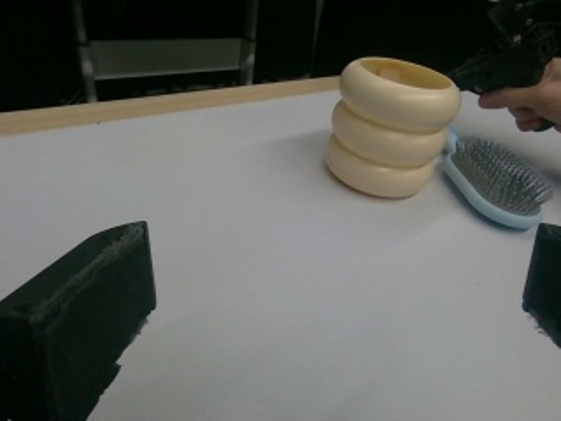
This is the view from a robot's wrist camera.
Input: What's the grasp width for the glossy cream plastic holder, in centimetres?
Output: Approx. 9.8 centimetres.
